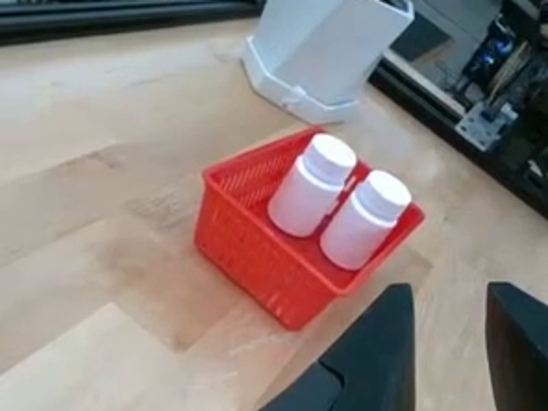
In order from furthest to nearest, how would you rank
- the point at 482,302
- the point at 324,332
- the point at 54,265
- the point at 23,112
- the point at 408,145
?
1. the point at 408,145
2. the point at 482,302
3. the point at 23,112
4. the point at 324,332
5. the point at 54,265

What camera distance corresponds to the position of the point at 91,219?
381mm

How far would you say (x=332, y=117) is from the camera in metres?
0.628

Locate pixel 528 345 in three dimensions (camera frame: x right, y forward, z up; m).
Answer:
(0.034, 0.075, -0.019)

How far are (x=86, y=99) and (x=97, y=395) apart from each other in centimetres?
24.2

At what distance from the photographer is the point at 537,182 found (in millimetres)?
770

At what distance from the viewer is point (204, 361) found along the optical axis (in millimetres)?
338

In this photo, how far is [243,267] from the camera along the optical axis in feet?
1.240

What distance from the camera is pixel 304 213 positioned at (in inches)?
17.21

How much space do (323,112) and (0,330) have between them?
0.383 m

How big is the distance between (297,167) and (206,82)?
18.9cm

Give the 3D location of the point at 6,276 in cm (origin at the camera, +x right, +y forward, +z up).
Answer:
(-12.9, 32.7, -3.5)

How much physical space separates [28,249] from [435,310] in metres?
0.294

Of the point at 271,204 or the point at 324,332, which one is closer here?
the point at 324,332

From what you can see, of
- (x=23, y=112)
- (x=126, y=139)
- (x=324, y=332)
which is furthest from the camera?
(x=126, y=139)

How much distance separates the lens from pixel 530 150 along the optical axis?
742 millimetres

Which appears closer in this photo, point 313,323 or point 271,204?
point 313,323

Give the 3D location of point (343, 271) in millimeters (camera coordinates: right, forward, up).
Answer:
(53, 450, -49)

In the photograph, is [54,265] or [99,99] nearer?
[54,265]

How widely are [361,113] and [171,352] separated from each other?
17.19 inches

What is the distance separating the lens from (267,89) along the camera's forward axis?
0.601 metres

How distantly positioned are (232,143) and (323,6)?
153 mm

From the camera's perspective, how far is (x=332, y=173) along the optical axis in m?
0.418
